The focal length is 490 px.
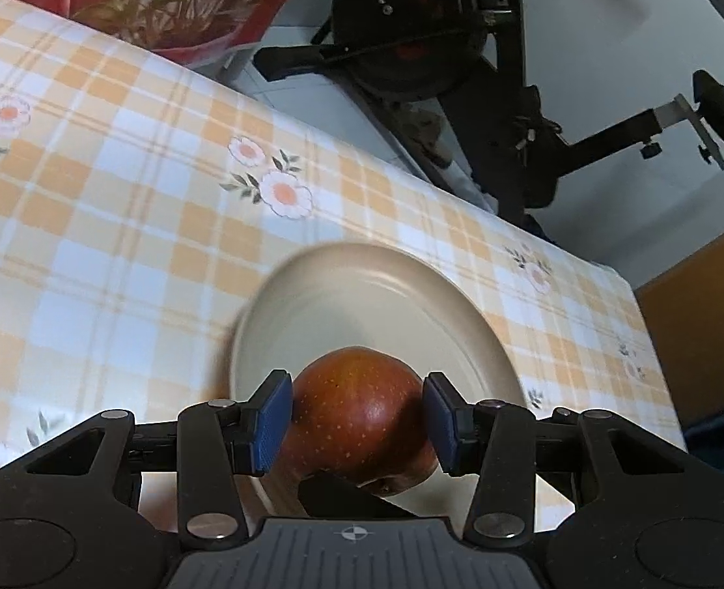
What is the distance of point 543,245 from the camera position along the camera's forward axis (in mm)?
512

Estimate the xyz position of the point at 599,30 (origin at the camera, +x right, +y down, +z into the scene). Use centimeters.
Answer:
(67.7, -73.0, 110.8)

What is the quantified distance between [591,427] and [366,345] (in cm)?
19.0

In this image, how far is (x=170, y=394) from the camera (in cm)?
20.1

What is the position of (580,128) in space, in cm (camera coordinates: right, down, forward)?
(64.0, -47.6, 126.1)

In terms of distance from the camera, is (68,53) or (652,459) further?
(68,53)

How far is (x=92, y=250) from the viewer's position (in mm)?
207

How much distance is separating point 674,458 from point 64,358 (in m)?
0.21

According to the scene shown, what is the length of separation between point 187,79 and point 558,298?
0.39 metres

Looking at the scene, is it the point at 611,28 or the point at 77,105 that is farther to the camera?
the point at 611,28

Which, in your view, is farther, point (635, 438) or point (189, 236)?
point (189, 236)

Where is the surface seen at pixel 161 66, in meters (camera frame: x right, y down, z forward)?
(-0.142, -0.159, 0.296)

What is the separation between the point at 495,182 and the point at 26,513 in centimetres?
128.3

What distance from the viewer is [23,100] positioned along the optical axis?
0.698ft

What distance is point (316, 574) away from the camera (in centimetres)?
5.3

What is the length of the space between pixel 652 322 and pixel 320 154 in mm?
765

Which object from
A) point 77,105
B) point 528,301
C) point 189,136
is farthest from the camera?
point 528,301

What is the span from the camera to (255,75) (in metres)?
1.16

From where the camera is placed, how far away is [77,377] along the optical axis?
0.582 feet

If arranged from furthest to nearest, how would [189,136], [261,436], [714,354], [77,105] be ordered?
[714,354] > [189,136] > [77,105] > [261,436]

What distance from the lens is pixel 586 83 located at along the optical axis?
1.20 m

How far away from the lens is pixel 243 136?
1.013 feet

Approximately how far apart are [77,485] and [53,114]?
0.796 feet
